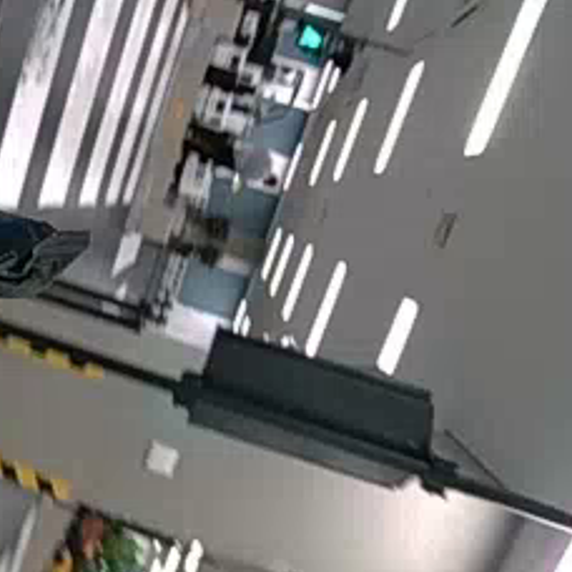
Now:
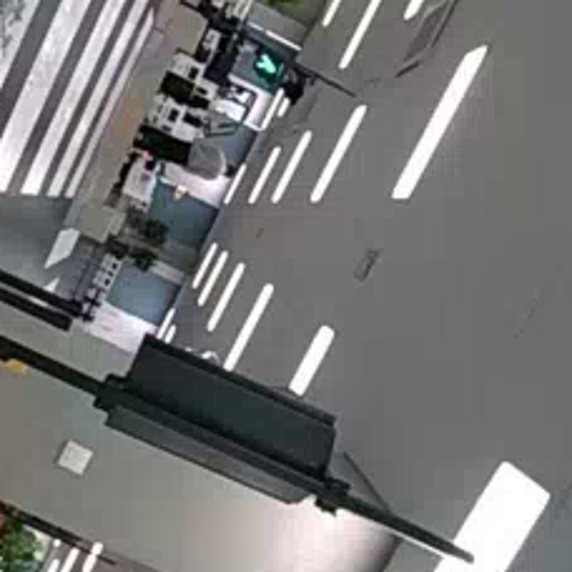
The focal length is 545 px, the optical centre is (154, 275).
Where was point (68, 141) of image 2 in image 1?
[119, 146]
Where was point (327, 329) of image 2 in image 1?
[409, 302]
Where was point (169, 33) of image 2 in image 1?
[205, 25]
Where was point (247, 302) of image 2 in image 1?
[320, 284]
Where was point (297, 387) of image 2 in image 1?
[385, 366]
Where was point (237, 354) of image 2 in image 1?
[316, 339]
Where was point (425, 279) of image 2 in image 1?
[513, 236]
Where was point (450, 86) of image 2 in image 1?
[515, 25]
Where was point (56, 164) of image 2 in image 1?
[109, 170]
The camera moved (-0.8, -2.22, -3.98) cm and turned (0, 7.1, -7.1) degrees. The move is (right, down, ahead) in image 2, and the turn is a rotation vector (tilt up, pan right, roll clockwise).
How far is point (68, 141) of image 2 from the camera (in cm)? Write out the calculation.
Match in image 1: (119, 146)
Lens distortion: small
Without the rotation = (119, 146) rotated by (0, -7.1, 7.1) degrees = (67, 137)
Parallax in y = 137 − 141 = -4 px, too small to triangulate
Depth ≈ 460.6 cm
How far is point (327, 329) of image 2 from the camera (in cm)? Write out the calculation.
Match in image 1: (409, 302)
Lens distortion: small
Without the rotation = (409, 302) rotated by (0, -7.1, 7.1) degrees = (326, 327)
Parallax in y = 327 − 329 = -2 px, too small to triangulate
Depth ≈ 429.1 cm
